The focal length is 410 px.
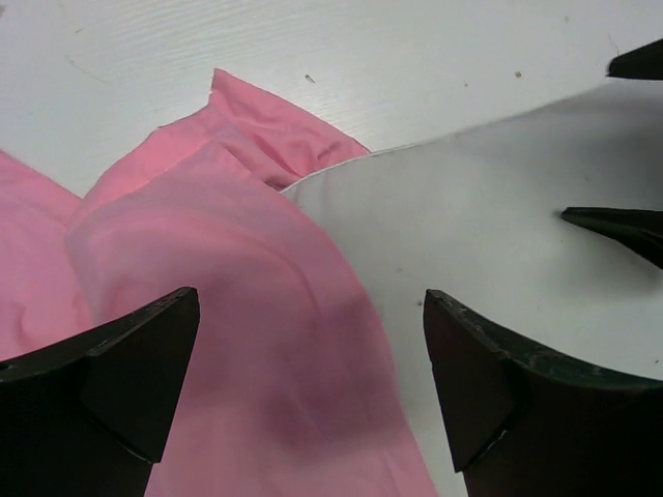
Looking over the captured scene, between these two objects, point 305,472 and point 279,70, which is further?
point 279,70

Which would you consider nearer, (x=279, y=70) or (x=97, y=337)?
(x=97, y=337)

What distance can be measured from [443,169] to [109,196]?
0.222 meters

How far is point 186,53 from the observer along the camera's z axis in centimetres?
35.2

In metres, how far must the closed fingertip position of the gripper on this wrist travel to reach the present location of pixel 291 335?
0.073

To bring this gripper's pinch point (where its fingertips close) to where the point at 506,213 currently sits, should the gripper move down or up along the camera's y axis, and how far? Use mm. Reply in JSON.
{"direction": "up", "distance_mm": 38}

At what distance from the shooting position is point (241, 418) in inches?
8.63

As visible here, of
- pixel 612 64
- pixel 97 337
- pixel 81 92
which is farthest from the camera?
pixel 81 92

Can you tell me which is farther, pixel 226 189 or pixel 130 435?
pixel 226 189

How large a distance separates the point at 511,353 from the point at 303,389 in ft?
0.490

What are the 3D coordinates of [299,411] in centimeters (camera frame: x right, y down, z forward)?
(-1.3, 8.5, 21.7)

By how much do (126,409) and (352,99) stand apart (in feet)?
1.111

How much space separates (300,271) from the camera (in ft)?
0.716

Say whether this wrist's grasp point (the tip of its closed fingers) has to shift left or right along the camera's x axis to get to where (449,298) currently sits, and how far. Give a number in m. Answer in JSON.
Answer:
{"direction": "right", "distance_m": 0.046}

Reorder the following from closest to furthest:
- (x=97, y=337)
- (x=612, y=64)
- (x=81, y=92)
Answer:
(x=97, y=337), (x=612, y=64), (x=81, y=92)

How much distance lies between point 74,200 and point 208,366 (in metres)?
0.227

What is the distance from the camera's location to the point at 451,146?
24.9 centimetres

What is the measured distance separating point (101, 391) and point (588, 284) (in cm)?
23.8

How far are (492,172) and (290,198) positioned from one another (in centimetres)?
12.1

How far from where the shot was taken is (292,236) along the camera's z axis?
0.224 m

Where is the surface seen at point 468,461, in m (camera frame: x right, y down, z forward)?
(0.037, 0.053, 0.103)

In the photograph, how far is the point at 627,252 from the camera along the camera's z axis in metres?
0.223

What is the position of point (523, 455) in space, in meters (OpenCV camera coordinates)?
(0.037, 0.037, 0.074)

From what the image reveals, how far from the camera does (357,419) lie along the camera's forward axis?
219 millimetres

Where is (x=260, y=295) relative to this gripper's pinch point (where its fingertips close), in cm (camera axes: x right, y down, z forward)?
(-2.8, 0.6, 6.7)

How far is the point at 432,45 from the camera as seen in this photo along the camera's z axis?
0.380 meters

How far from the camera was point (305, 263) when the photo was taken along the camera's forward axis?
0.720 feet
